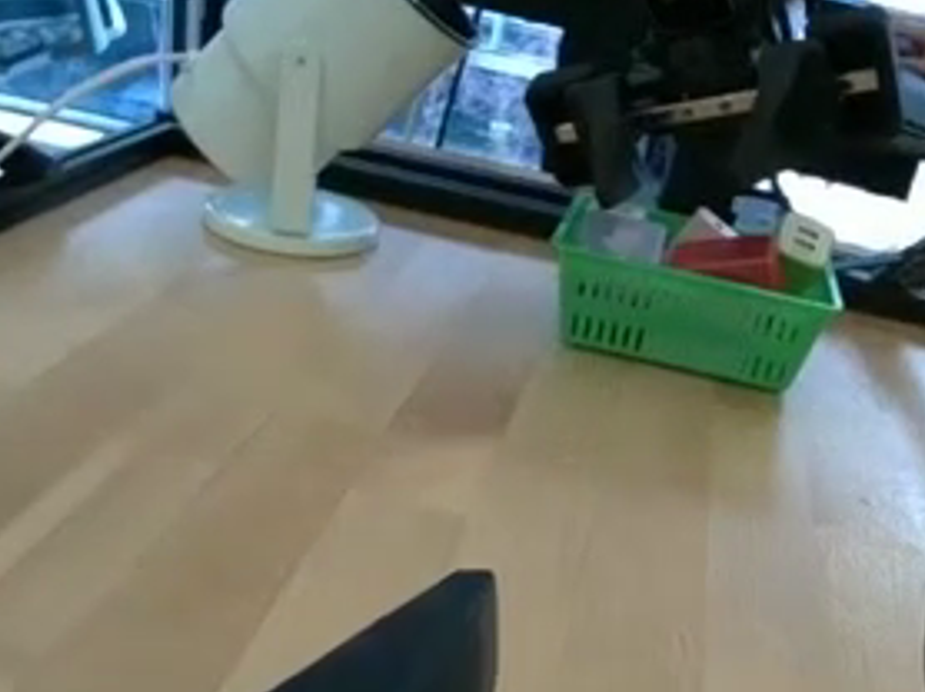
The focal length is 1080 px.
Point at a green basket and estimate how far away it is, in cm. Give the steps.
Position in the image: (647, 311)
Opposite edges: (559, 263), (813, 343)
Span in pixels = √((813 - 559)² + (343 - 263)²) = 266 px
Physical span ≈ 14.0 cm
Depth = focal length · physical span / span in pixels = 1080 · 14.0 / 266 = 56.8 cm
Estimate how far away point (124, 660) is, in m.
0.31
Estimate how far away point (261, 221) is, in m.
0.62
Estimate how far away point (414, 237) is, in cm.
69.0
